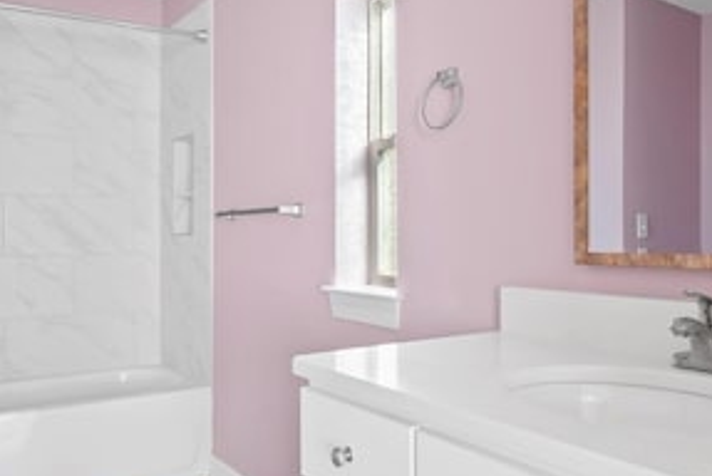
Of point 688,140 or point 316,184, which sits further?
point 316,184

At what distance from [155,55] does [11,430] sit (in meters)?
2.07

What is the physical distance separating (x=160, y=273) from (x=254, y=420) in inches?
55.1

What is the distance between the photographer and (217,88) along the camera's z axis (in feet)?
10.2

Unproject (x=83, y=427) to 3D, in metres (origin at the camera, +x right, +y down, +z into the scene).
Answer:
(-1.09, 0.77, 2.87)

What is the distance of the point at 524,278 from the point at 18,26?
121 inches

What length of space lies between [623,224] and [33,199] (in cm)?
312

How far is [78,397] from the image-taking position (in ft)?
11.2

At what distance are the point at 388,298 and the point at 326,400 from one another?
2.62ft

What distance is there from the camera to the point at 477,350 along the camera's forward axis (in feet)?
4.28

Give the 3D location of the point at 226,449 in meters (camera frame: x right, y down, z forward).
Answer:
(-0.54, 0.90, 2.97)

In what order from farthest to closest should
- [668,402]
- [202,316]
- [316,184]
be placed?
[202,316] → [316,184] → [668,402]

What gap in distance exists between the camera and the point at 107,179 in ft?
12.3

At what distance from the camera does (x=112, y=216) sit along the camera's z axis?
377 cm

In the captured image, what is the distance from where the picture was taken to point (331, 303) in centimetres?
226

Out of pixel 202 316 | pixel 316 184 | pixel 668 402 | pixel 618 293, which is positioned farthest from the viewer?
pixel 202 316

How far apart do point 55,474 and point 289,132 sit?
1655 mm

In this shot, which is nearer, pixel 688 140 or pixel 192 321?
pixel 688 140

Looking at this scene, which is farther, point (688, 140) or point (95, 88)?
point (95, 88)

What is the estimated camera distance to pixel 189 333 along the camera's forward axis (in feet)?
11.2

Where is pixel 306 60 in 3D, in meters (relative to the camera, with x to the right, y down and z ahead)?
(-0.17, -0.62, 2.42)

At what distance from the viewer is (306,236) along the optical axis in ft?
7.95

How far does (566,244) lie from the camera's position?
56.6 inches
